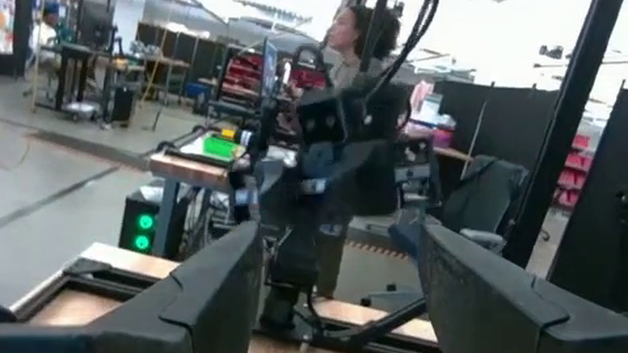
[request] What is the distance between the camera and pixel (89, 243) in inches?
[reply] Roughly 108.9 in.
[request] Distance from camera: which is greater, pixel (127, 192) or pixel (110, 322)?
[reply] Pixel (127, 192).
[request] Let me know the depth of pixel (279, 324). (Unit: inches)
[reply] Roughly 29.0 in.
